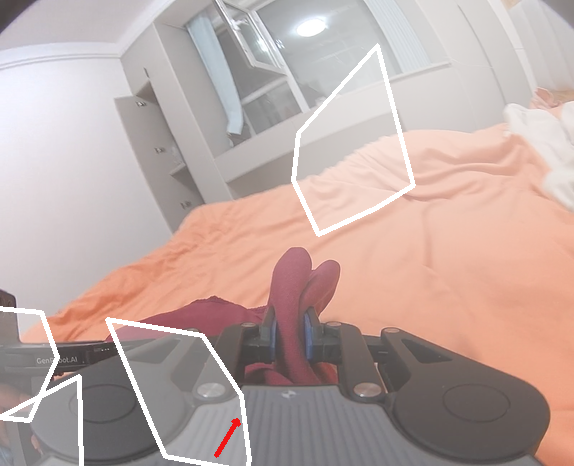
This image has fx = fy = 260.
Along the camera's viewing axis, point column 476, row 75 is one thousand seventy-two millimetres out.
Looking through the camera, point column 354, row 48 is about one thousand nine hundred forty-nine millimetres away.
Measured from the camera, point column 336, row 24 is one thousand eight hundred sixty-three millimetres away.
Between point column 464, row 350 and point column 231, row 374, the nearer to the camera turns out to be point column 231, row 374.
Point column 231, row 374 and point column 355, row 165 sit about eight hundred sixteen millimetres from each other.
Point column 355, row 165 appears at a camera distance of seven hundred ninety-two millimetres.
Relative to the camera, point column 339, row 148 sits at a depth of one thousand seven hundred forty-five millimetres.
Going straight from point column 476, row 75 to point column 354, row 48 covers one thousand three hundred twenty-three millimetres.
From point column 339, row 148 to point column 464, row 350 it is one thousand seven hundred forty-eight millimetres.
